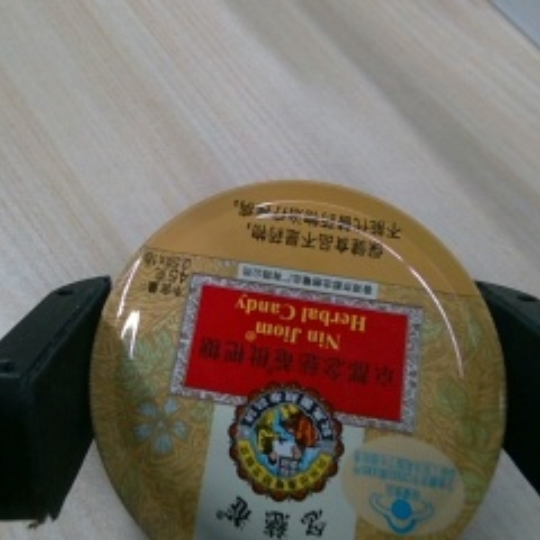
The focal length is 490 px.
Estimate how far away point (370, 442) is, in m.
0.071
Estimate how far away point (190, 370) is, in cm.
7.4
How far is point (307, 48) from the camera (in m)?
0.139
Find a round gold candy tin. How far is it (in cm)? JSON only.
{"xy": [295, 381], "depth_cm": 7.3}
